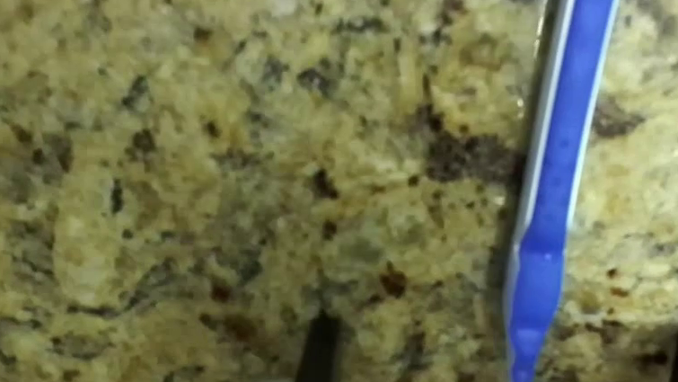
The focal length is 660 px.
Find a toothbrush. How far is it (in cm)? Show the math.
Position in the image: (560, 144)
Opposite edges: (518, 211), (570, 221)
Apparent size = √((570 - 518)² + (221 - 211)²) = 53 px
Physical size ≈ 1.1 cm
Distance from the camera = focal length · physical size / apparent size = 660 · 1.1 / 53 = 13.7 cm
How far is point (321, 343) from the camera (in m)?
0.139
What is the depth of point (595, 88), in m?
0.130
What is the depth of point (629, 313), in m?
0.158
